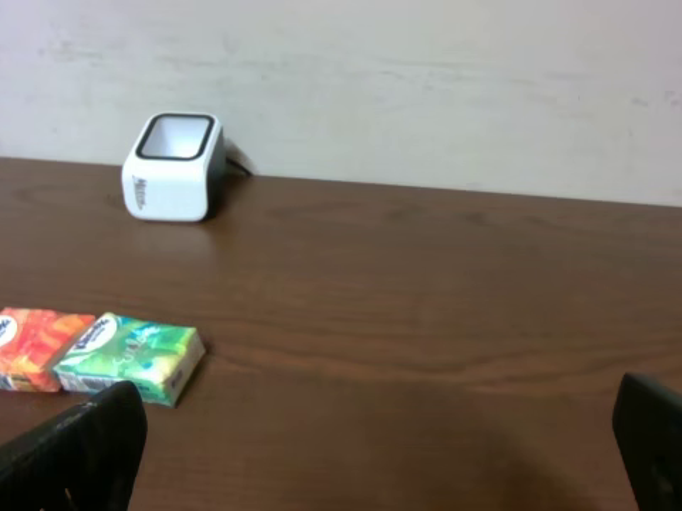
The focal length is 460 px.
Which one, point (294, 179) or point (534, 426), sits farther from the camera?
point (294, 179)

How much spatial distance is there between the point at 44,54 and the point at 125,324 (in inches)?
16.99

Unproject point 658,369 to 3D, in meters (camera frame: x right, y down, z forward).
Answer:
(0.232, 0.084, 0.321)

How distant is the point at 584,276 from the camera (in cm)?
42.5

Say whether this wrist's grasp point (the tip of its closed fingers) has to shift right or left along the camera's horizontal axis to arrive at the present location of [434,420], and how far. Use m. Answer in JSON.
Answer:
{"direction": "right", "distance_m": 0.053}

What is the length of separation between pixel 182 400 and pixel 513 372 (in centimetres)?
22.5

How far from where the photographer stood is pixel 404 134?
55.6 centimetres

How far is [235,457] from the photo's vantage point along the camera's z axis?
26.7 cm

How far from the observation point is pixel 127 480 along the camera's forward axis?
0.292 feet

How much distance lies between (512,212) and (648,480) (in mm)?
487

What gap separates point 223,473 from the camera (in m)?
0.258

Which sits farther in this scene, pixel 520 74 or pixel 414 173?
pixel 414 173

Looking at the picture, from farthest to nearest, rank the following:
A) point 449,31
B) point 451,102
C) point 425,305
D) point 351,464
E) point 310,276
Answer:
point 451,102, point 449,31, point 310,276, point 425,305, point 351,464

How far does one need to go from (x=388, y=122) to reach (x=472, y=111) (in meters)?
0.099

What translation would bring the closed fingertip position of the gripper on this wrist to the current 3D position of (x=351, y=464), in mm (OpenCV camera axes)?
(0, 85, 167)

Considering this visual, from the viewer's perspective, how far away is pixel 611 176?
55.0 cm

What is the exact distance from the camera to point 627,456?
89 mm

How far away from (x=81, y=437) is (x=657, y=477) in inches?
3.95

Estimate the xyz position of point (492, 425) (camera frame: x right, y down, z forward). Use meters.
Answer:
(0.095, 0.106, 0.283)

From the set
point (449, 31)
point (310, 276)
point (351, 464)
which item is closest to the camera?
point (351, 464)

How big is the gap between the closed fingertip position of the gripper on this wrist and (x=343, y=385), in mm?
225

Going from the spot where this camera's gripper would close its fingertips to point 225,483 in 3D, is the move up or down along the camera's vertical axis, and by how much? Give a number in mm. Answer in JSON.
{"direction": "down", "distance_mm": 89}

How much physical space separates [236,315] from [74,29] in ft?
1.365

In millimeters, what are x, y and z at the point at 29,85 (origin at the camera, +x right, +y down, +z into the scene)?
(-384, -210, 590)

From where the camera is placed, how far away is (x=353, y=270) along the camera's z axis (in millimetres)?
430

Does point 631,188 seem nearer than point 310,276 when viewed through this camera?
No

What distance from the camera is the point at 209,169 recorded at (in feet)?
1.591
